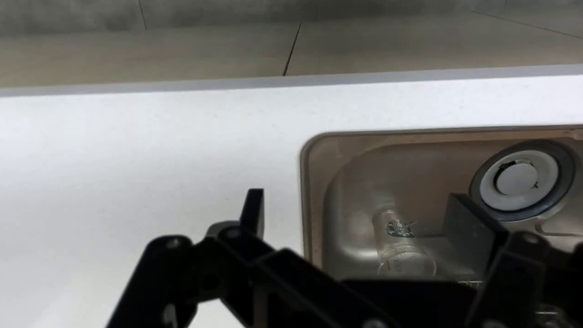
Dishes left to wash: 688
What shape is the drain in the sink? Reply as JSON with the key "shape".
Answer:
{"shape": "round"}
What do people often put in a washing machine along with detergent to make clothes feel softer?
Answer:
Fabric softener
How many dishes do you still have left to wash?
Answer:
I have 688 dishes left to wash.
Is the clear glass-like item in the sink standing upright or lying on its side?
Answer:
It is lying on its side.
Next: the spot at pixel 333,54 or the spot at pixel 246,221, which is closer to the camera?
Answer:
spot at pixel 246,221
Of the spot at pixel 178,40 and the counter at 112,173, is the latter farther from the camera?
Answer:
No
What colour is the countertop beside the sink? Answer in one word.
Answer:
White
